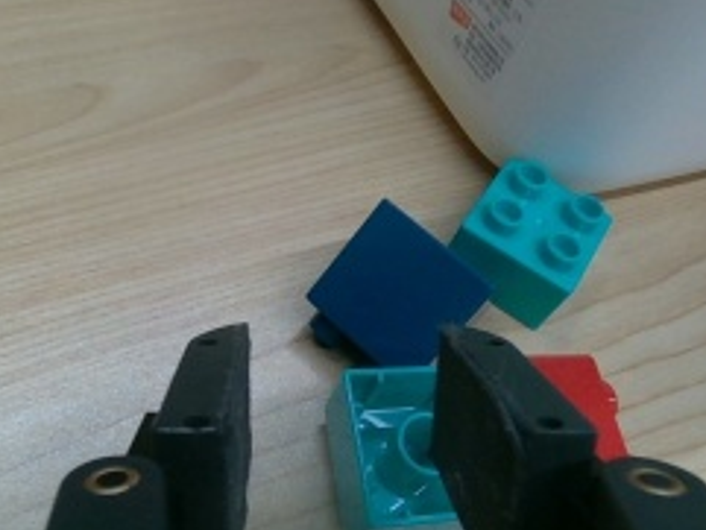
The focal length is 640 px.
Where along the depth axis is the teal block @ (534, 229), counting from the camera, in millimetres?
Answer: 160 millimetres
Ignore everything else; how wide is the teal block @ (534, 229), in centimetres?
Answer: 3.1 centimetres
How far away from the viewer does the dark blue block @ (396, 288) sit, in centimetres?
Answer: 13.9 centimetres
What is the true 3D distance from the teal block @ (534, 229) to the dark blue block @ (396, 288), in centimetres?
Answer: 4.7 centimetres
